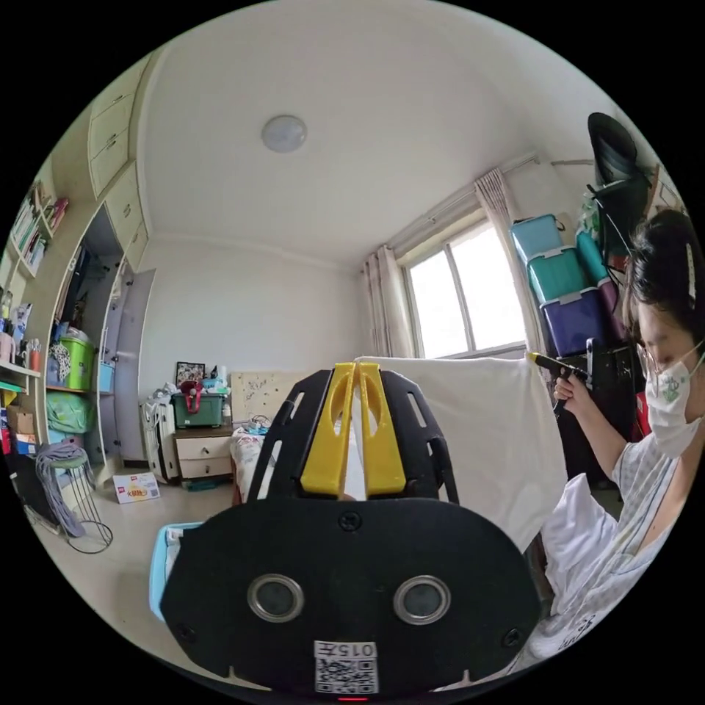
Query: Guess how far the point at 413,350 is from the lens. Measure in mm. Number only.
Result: 3045
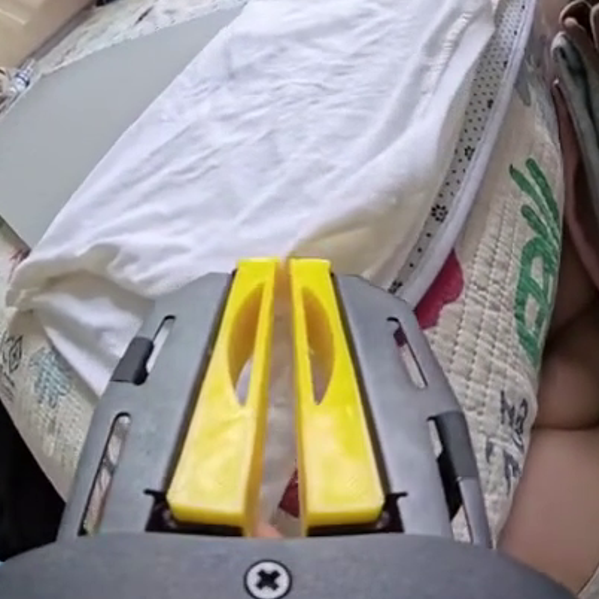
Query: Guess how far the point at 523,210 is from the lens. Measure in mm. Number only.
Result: 323
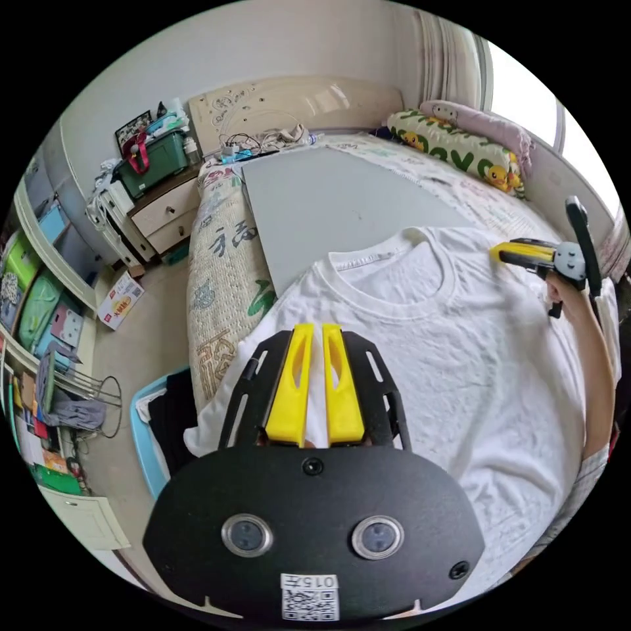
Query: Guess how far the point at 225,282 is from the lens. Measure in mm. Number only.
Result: 315
